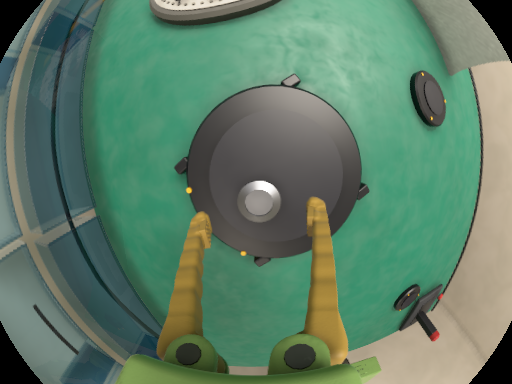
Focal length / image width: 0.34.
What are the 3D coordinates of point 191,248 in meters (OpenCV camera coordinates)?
(-0.045, 0.040, 0.111)

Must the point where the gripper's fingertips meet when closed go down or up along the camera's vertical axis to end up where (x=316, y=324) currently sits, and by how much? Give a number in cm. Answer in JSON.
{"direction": "down", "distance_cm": 2.1}

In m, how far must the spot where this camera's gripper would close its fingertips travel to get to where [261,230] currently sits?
0.075

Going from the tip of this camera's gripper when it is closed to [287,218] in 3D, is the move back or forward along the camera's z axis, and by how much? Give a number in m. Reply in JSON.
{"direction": "forward", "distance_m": 0.062}

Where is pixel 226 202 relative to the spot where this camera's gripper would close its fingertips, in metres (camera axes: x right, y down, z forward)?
(-0.042, -0.010, 0.059)

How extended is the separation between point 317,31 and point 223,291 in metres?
0.530

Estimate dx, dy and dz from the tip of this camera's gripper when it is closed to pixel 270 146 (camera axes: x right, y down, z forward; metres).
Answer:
(0.016, -0.081, 0.039)

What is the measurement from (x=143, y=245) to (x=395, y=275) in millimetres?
610

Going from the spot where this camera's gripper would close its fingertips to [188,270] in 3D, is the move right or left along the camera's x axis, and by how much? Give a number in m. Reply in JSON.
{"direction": "left", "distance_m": 0.040}

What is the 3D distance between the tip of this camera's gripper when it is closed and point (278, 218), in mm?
70

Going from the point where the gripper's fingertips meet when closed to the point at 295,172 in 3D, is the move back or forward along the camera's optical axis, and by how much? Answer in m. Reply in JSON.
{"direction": "forward", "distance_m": 0.046}

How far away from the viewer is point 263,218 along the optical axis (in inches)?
8.83

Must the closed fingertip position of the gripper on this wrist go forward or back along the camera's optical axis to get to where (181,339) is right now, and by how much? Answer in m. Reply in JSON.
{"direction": "back", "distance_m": 0.131}

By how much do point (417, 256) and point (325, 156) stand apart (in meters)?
0.412

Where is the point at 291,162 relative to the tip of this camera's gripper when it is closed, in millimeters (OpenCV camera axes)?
(44, -62, 43)

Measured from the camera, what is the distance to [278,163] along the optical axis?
0.216m

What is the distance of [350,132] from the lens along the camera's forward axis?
206mm

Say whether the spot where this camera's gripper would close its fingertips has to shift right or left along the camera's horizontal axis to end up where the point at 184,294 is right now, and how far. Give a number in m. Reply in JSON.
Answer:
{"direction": "left", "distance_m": 0.035}

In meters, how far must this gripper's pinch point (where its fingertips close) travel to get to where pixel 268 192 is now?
0.050

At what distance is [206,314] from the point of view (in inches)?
13.73
